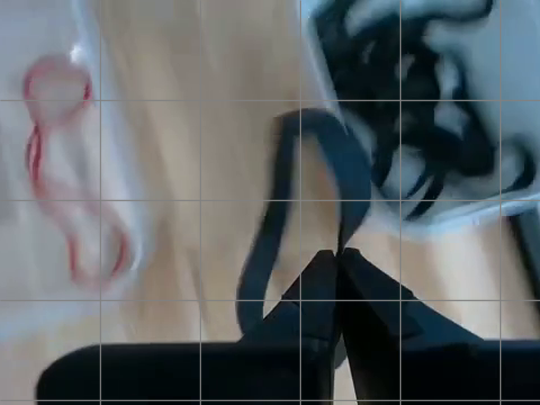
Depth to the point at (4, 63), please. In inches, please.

Maybe 9 inches.

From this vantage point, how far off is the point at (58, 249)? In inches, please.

Around 9 inches.

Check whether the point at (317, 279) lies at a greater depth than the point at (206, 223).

No.

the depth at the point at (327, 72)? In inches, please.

About 9 inches from the camera.

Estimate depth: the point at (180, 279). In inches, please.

I'd say 9 inches.

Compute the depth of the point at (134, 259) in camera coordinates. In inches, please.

9 inches.

